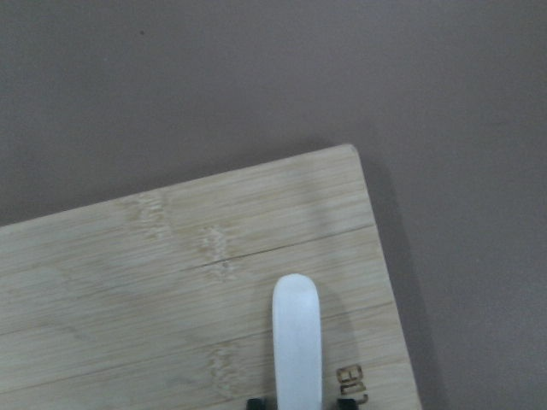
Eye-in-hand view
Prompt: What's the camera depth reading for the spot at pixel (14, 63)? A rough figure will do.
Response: 17 centimeters

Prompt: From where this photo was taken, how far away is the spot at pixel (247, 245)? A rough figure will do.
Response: 16 centimeters

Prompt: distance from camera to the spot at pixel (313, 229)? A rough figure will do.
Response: 16 centimeters

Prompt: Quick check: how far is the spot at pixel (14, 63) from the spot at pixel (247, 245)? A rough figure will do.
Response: 13 centimeters

